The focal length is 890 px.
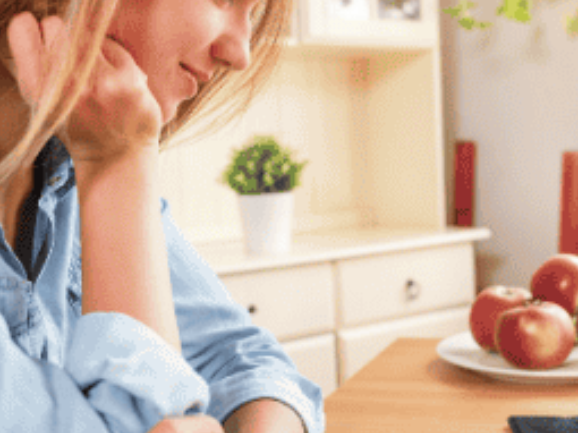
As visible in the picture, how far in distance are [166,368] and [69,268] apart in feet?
1.15

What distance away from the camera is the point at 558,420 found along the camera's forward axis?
881 millimetres

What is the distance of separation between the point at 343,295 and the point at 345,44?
693 millimetres

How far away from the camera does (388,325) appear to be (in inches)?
94.1

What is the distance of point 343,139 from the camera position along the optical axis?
9.40 feet

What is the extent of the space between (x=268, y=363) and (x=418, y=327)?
1.59 metres

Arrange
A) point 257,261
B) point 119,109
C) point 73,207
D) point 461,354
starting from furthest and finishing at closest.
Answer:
point 257,261 > point 461,354 > point 73,207 > point 119,109

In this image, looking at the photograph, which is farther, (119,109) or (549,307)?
(549,307)

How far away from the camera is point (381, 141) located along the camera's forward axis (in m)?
2.84

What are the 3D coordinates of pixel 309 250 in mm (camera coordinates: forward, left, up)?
(2271, -51, -85)

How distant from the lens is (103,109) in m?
0.78

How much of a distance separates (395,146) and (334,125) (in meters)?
0.21

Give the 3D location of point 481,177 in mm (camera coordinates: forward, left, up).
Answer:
(2793, -602, 122)

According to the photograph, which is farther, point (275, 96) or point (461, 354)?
point (275, 96)

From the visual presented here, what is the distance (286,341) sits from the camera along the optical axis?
2182mm

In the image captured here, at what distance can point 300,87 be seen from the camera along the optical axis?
2749 millimetres

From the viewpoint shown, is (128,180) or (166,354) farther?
(128,180)

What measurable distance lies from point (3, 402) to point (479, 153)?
239 centimetres

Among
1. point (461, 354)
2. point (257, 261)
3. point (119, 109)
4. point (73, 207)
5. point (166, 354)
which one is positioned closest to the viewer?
point (166, 354)

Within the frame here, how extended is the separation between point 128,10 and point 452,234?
1799mm

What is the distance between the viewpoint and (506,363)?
1091mm

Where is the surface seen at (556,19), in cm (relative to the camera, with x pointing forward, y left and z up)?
(251, -76, 56)

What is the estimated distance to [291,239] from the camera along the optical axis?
2477 millimetres
